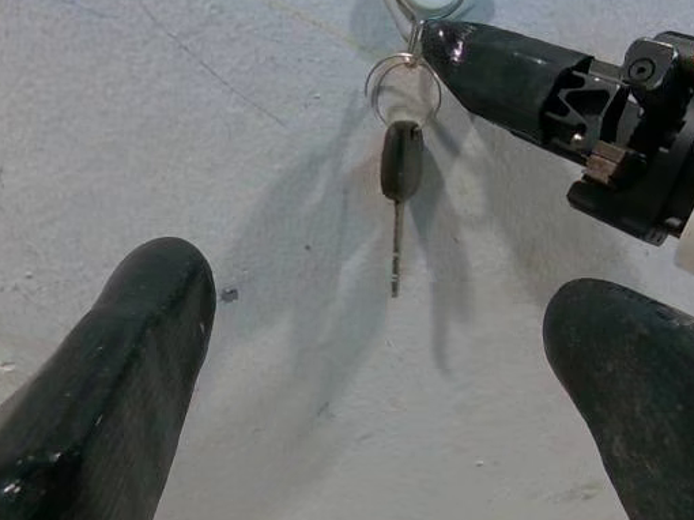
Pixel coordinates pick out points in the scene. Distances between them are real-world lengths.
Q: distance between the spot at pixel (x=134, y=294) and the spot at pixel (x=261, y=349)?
Measured point to point, the spot at pixel (x=134, y=294) and the spot at pixel (x=261, y=349) are 20 cm apart.
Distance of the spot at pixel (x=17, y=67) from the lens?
In this image, the depth of the spot at pixel (x=17, y=67) is roughly 22 cm.
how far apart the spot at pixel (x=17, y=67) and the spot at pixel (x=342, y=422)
The vector from the spot at pixel (x=17, y=67) to the spot at pixel (x=342, y=422) has a length of 23 cm.
